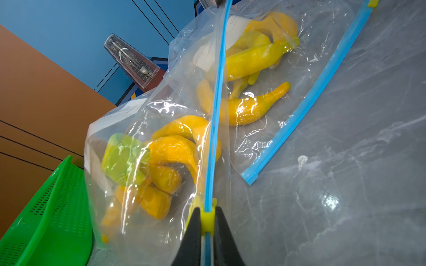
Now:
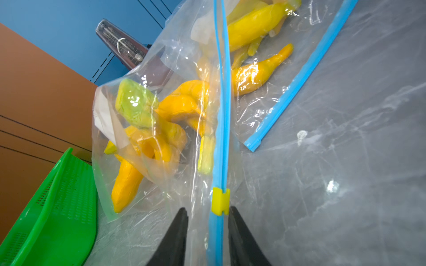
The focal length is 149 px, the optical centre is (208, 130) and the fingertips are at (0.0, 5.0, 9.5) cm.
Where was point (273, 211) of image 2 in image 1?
[275, 235]
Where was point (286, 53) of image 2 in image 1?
[284, 90]
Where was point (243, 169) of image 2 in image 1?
[245, 190]
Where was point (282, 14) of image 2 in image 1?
[281, 52]
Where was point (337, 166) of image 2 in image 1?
[336, 193]
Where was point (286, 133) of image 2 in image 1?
[287, 156]
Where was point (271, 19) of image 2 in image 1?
[270, 56]
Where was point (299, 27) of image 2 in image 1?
[297, 64]
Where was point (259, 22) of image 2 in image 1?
[258, 58]
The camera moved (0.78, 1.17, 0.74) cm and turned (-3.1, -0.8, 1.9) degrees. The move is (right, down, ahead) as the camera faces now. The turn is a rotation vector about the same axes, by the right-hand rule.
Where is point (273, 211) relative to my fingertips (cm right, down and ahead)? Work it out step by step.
Match in image 1: (275, 235)
Lens distortion: small, but non-square pixels can throw off triangulation
Depth: about 12.0 cm
Right of the camera: about 5.2 cm
Down from the camera: about 6.1 cm
From the fingertips = (right, down, depth) - fingertips = (5.2, 6.1, 12.0) - (0.0, 5.0, 9.5) = (5.2, 1.1, 2.5) cm
Would the fingertips close on that exact spot? no
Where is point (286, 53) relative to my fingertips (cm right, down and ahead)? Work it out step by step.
Match in image 1: (284, 90)
Lens distortion: small, but non-square pixels can throw off triangulation
Depth: about 17.8 cm
Right of the camera: about 9.3 cm
Down from the camera: about -8.6 cm
From the fingertips = (right, down, depth) - fingertips = (9.3, -8.6, 17.8) - (0.0, 5.0, 9.5) = (9.3, -13.6, 8.3) cm
Would the fingertips close on that exact spot? no
